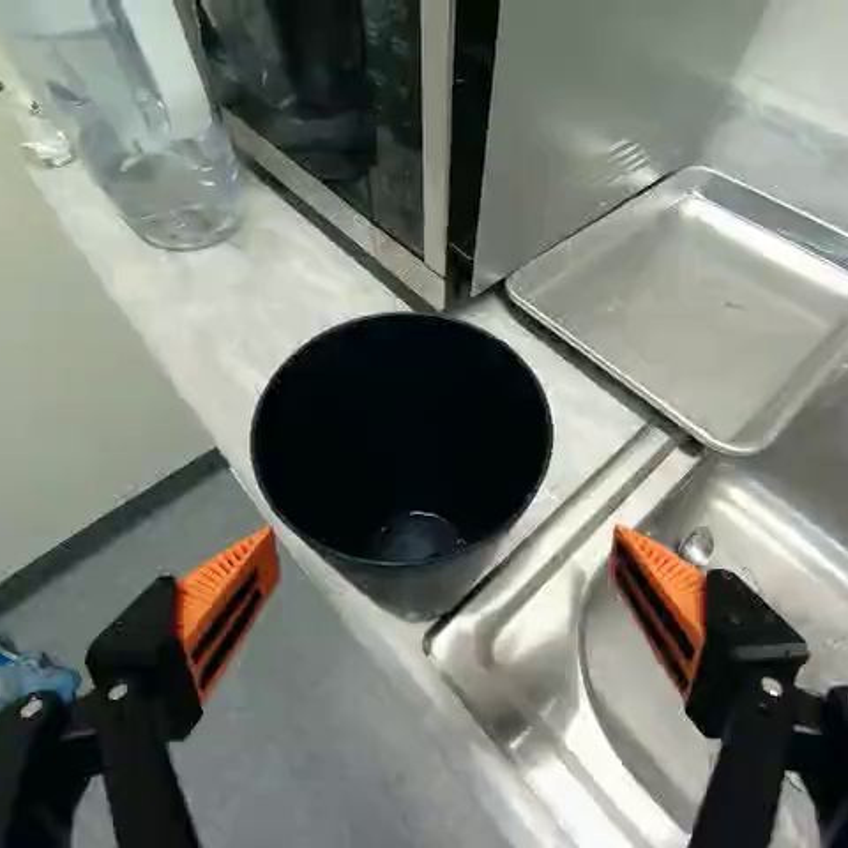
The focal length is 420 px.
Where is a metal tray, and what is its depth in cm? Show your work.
Pixel: (712, 295)
Edges: (612, 213), (827, 373)
Size in the image = √((827 - 612)² + (373 - 213)²) = 268 px
Physical size ≈ 24.2 cm
Distance = focal length × physical size / size in the image = 420 × 24.2 / 268 = 37.9 cm
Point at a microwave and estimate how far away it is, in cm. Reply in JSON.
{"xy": [453, 133], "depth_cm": 23.1}
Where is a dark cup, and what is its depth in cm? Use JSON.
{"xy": [401, 433], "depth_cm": 22.9}
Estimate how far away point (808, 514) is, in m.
0.473
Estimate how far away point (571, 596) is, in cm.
27.3
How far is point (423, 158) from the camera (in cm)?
25.6
